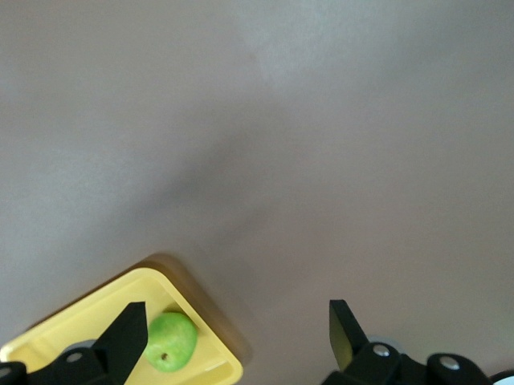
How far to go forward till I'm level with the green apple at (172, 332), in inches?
10.5
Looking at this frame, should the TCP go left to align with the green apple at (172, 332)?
yes
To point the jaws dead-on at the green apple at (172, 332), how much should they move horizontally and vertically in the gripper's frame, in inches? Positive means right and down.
-4.4, 6.8
